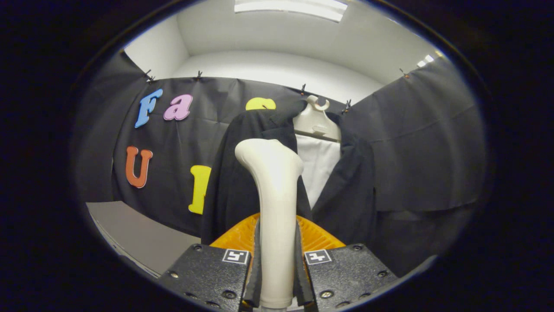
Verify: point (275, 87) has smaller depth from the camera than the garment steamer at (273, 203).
no

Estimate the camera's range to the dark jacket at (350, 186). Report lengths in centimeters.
27.9 cm

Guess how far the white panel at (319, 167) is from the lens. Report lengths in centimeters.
29.1 cm

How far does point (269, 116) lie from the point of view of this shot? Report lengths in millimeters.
301 mm

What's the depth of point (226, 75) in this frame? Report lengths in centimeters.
90.4 cm

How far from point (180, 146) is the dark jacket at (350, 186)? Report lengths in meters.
0.829 m

